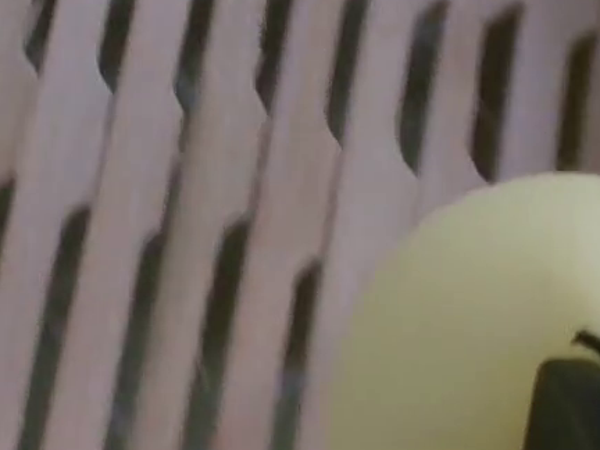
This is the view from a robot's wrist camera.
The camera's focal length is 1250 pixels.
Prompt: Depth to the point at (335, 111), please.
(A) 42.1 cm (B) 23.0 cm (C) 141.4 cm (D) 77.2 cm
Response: B

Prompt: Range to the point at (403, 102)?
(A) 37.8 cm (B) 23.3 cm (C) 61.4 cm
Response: B

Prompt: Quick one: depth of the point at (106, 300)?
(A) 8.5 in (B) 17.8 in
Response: A

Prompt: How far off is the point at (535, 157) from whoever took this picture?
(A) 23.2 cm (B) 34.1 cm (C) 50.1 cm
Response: A

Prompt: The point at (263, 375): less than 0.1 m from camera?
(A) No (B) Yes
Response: A

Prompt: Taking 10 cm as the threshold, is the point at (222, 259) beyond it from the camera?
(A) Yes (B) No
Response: A

